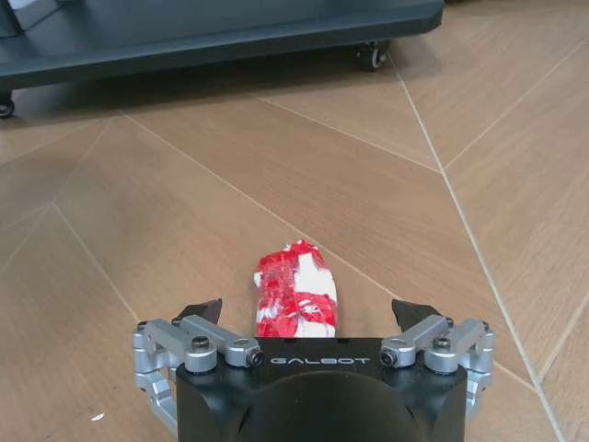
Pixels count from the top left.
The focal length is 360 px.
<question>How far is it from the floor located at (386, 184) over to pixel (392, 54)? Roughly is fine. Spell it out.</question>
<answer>thirty centimetres</answer>
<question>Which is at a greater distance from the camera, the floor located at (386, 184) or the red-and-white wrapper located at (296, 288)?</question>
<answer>the floor</answer>
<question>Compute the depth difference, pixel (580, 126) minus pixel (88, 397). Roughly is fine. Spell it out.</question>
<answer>thirteen centimetres</answer>
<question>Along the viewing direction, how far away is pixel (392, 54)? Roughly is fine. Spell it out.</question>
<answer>fifty-four centimetres</answer>
